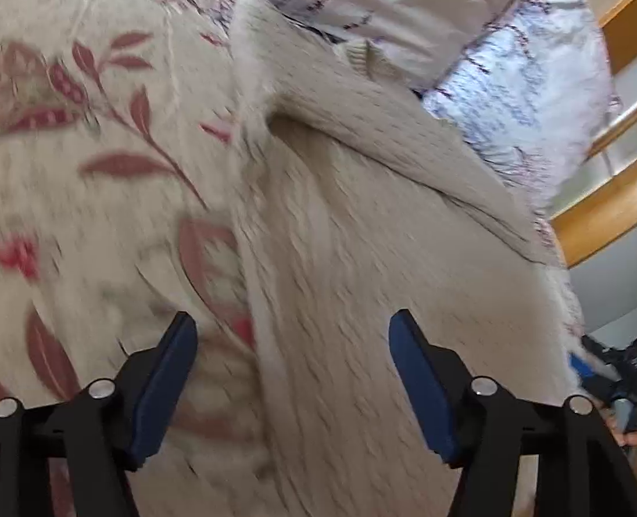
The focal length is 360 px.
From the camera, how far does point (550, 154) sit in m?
0.460

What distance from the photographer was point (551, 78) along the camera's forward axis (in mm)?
381

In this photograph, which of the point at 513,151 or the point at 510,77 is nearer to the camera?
the point at 510,77

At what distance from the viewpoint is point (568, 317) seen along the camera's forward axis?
1.242 feet

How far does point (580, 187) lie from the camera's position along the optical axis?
4.907 feet

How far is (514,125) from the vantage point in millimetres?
423

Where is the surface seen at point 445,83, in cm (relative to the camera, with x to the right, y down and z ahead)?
(16.9, -22.3, 40.2)

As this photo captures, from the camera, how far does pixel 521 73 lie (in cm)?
37.5

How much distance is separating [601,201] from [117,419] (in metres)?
2.027

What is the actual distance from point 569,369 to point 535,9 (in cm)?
45.6

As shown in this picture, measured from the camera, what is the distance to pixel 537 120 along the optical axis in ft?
1.371

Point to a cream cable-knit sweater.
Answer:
[355, 246]

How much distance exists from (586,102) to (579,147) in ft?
0.260

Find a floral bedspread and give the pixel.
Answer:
(7,141)

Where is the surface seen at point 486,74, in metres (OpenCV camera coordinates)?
(0.225, -0.235, 0.385)

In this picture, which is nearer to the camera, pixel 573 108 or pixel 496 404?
pixel 496 404

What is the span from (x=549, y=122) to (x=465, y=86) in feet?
0.513

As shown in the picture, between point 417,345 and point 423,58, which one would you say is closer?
point 417,345

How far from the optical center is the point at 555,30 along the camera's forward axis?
34.0 centimetres
